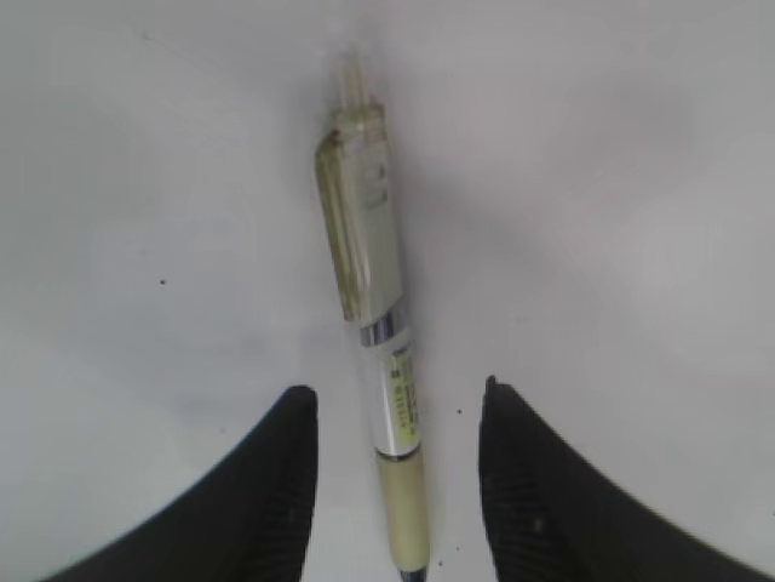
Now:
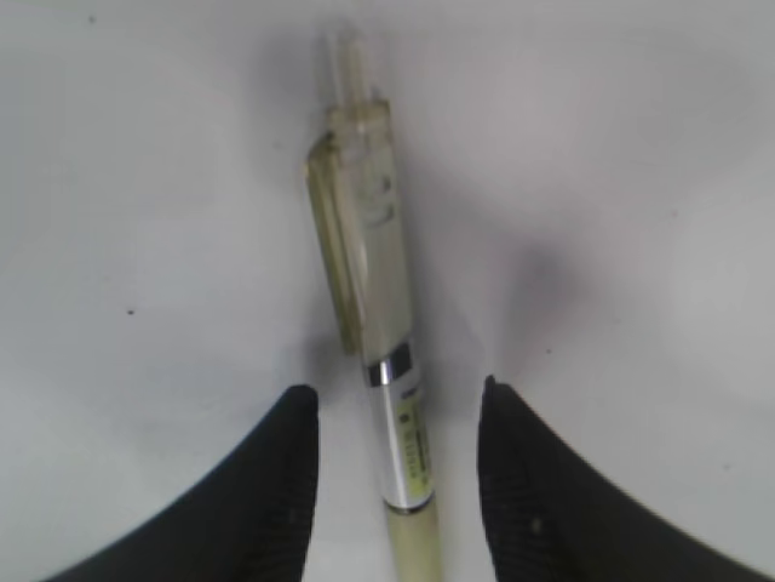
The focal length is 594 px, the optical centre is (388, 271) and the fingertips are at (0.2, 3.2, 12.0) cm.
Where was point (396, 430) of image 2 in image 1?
[387, 384]
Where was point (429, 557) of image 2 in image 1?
[416, 501]
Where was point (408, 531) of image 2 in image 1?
[397, 477]
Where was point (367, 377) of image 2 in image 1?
[363, 337]
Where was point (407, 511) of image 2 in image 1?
[396, 458]
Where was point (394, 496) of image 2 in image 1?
[384, 445]
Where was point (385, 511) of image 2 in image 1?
[378, 460]
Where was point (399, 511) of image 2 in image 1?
[389, 458]
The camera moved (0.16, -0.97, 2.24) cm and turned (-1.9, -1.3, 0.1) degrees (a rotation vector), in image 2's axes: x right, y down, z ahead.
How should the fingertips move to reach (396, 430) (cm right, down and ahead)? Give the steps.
Same point in image 1: (387, 384)
Lens distortion: small
Without the rotation = (387, 384) rotated by (1.9, 1.3, -0.1) degrees = (401, 364)
Shift in y = 364 - 430 = -66 px
Pixels from centre = 364 - 271 = 93 px
Depth = (focal length · move down - pixels from centre · move ahead) / shift = (594 · (-0.97) - 93 · 2.24) / (-66) = (-576.18 - 208.32) / (-66) = -784.5 / (-66) = 11.9 cm
Right of the camera = (x - centre x) · depth / focal length = (396 - 388) · 11.9 / 594 = 0.2 cm
Down from the camera = (y - centre y) · depth / focal length = (430 - 271) · 11.9 / 594 = 3.2 cm
From the fingertips = (right, down, depth) - fingertips = (0.2, 3.2, 11.9) - (0.2, 3.2, 12.0) = (0.0, 0.0, -0.1) cm
Between the fingers? yes
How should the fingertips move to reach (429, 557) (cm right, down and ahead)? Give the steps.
Same point in image 1: (416, 501)
Lens distortion: small
Without the rotation = (416, 501) rotated by (1.9, 1.3, -0.1) degrees = (429, 479)
Shift in y = 479 - 557 = -78 px
Pixels from centre = 479 - 271 = 208 px
Depth = (focal length · move down - pixels from centre · move ahead) / shift = (594 · (-0.97) - 208 · 2.24) / (-78) = (-576.18 - 465.92) / (-78) = -1042.1 / (-78) = 13.4 cm
Right of the camera = (x - centre x) · depth / focal length = (429 - 388) · 13.4 / 594 = 0.9 cm
Down from the camera = (y - centre y) · depth / focal length = (557 - 271) · 13.4 / 594 = 6.5 cm
From the fingertips = (right, down, depth) - fingertips = (0.9, 6.5, 13.4) - (0.2, 3.2, 12.0) = (0.7, 3.3, 1.4) cm
Between the fingers? no
